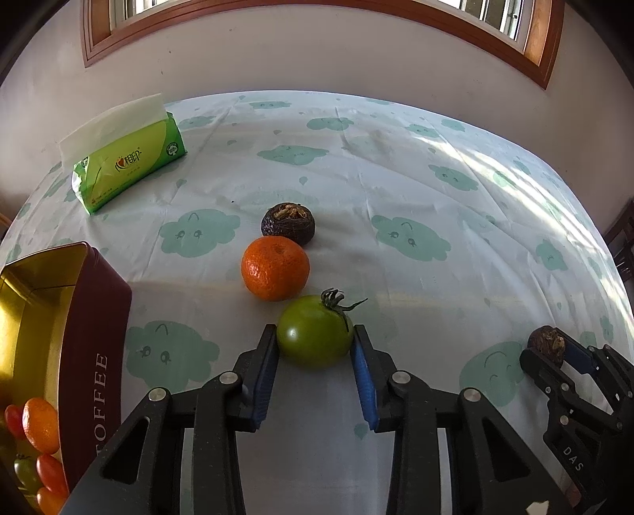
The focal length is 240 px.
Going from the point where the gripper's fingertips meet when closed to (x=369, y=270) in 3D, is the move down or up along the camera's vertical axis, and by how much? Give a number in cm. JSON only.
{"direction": "up", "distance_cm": 3.4}

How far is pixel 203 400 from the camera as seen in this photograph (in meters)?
0.063

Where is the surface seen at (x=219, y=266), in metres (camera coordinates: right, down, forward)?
(-0.063, -0.002, 0.152)

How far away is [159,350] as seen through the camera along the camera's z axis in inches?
4.62

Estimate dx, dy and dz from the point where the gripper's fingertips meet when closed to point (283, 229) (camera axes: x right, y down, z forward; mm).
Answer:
(-20, -60, 20)

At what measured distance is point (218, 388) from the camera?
0.070m

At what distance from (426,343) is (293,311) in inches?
3.37

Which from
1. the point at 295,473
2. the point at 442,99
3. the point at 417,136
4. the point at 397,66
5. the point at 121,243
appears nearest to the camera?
the point at 295,473

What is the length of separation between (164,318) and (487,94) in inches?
35.75

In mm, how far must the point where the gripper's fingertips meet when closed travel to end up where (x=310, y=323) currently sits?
33

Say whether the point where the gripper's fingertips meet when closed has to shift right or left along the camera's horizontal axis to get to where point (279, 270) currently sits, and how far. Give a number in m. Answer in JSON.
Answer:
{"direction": "left", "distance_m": 0.018}

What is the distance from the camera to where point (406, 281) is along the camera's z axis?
0.155 m

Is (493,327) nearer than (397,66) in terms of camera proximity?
Yes

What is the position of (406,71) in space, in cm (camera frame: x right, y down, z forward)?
(24.7, -53.8, 46.4)

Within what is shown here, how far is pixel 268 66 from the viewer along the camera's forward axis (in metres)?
0.471

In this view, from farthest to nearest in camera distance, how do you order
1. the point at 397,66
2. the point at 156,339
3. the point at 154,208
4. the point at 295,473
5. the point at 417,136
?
the point at 397,66 → the point at 417,136 → the point at 154,208 → the point at 156,339 → the point at 295,473

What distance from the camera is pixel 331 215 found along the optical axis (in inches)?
7.19

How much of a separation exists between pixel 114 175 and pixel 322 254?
226 mm

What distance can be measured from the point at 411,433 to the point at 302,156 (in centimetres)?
24.1

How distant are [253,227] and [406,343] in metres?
0.129

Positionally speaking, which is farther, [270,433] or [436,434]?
[270,433]

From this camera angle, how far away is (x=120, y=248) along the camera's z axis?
6.09 inches

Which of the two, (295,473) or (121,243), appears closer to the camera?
(295,473)

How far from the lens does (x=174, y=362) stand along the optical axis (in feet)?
0.378

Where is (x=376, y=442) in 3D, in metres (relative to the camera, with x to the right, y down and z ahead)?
(0.031, 0.089, 0.100)

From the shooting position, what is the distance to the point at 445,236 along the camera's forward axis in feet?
0.593

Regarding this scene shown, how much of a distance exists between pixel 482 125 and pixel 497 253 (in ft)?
2.299
